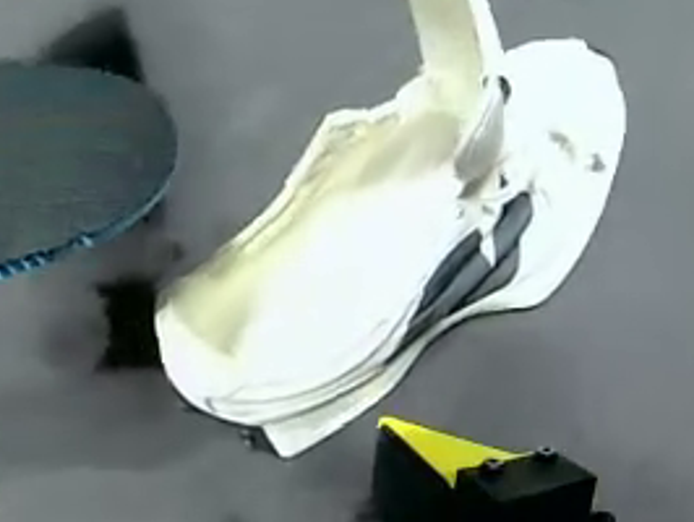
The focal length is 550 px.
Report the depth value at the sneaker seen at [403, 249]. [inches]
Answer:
It's roughly 8.1 in from the lens.
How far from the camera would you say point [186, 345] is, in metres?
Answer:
0.203 m or so.
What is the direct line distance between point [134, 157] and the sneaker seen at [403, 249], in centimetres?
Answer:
About 10.4 cm.
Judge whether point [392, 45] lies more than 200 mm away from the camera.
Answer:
Yes.
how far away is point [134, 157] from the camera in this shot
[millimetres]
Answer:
Its depth is about 147 mm.
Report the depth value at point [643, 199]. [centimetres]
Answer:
It's 29.8 cm away.
